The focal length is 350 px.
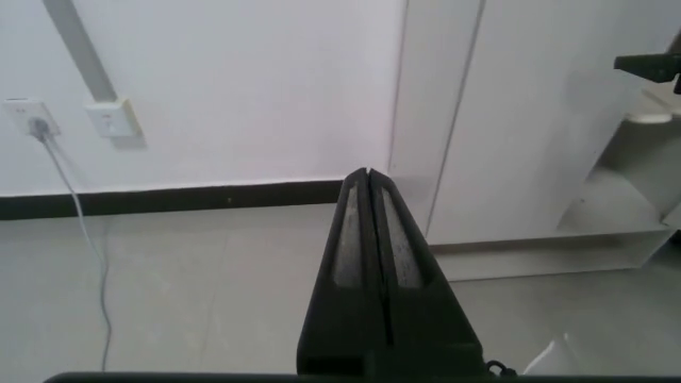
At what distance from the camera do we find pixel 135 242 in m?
0.653

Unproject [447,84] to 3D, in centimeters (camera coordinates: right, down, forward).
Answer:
(12.3, -12.2, 38.1)

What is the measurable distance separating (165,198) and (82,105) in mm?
205

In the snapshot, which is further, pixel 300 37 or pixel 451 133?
pixel 300 37

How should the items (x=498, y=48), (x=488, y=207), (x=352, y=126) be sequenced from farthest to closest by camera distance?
(x=352, y=126) → (x=488, y=207) → (x=498, y=48)

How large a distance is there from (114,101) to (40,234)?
1.083 feet

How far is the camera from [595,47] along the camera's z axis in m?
0.336

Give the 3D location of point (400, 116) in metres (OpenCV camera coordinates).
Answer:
(0.106, -0.130, 0.571)

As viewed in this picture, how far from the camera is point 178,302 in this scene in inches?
22.77

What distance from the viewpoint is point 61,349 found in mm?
528

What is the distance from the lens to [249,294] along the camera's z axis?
590 millimetres

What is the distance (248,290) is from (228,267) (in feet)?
0.203

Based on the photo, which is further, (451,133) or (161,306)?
(161,306)

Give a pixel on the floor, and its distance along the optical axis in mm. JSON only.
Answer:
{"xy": [192, 278], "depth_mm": 608}

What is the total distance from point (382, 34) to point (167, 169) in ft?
1.462

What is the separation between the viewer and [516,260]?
0.628 metres

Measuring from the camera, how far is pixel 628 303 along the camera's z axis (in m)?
0.594

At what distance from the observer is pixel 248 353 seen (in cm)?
52.6
